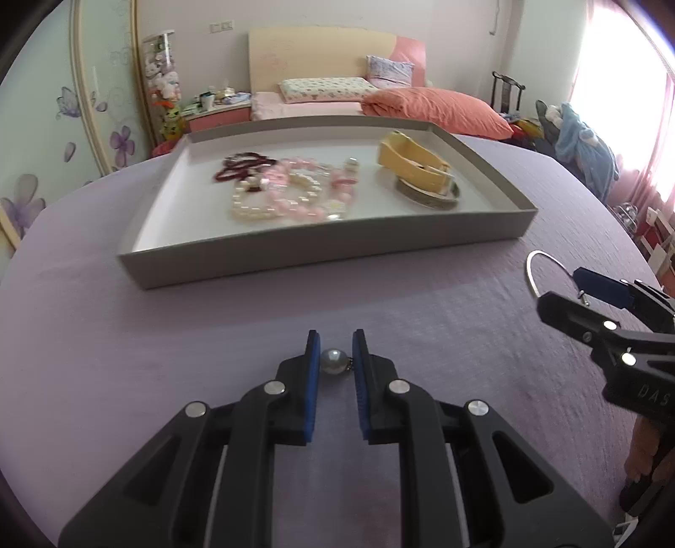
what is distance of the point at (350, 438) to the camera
Measured from the camera, the point at (350, 438) is 101 mm away.

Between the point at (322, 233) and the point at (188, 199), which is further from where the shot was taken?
Between the point at (188, 199) and the point at (322, 233), the object deeper in the scene is the point at (188, 199).

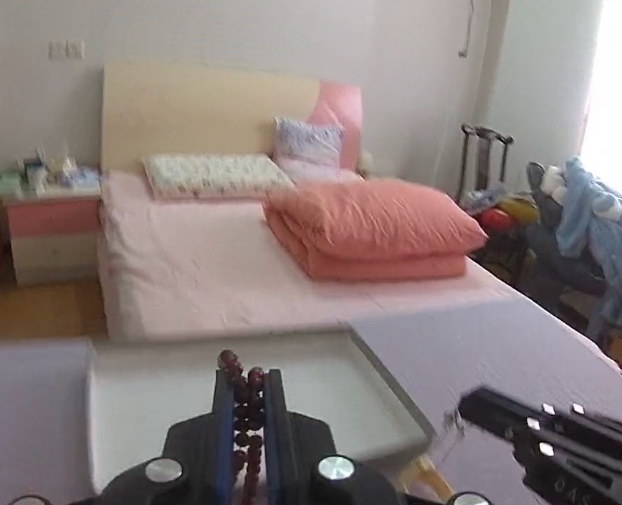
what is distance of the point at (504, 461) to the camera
Measured from the camera, the point at (504, 461) is 421 mm away.

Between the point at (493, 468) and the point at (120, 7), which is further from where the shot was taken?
Between the point at (120, 7) and the point at (493, 468), the object deeper in the scene is the point at (120, 7).

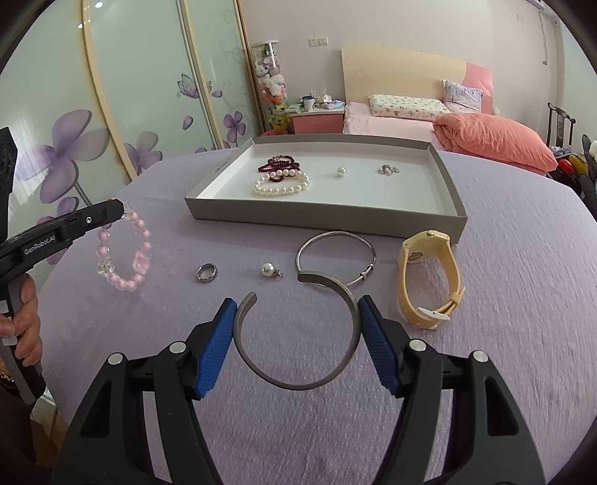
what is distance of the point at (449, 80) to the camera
Measured from the camera, the point at (449, 80) is 1337 mm away.

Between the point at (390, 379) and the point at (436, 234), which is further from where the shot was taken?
Between the point at (436, 234) and the point at (390, 379), the object deeper in the scene is the point at (436, 234).

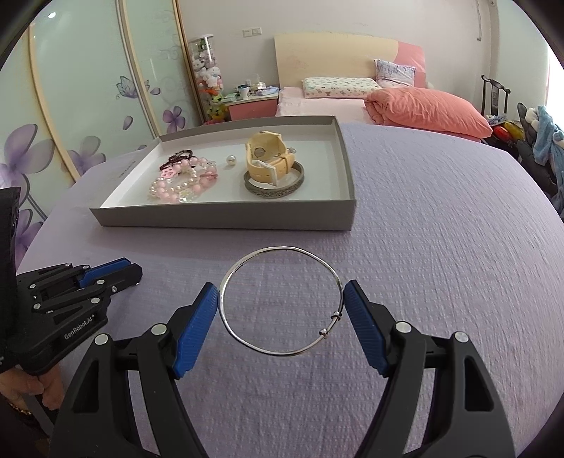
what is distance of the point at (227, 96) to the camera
Measured from the camera, the point at (227, 96) is 1753 mm away.

